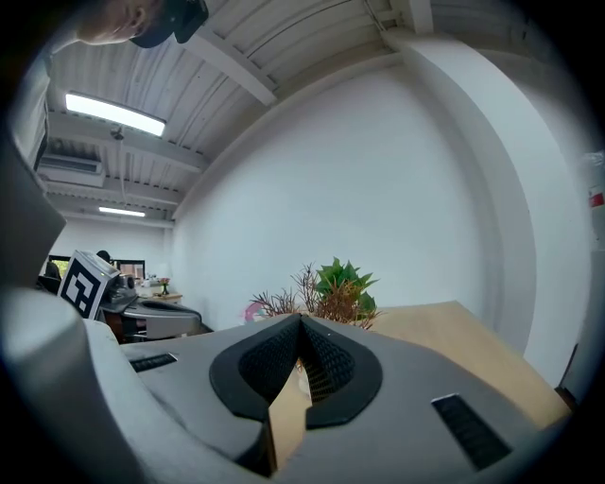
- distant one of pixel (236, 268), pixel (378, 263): pixel (236, 268)
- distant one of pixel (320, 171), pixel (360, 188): pixel (320, 171)
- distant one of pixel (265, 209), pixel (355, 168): pixel (265, 209)
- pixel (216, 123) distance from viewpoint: 1.733 meters
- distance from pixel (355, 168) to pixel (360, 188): 0.151 meters
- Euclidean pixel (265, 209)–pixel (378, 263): 1.016 meters
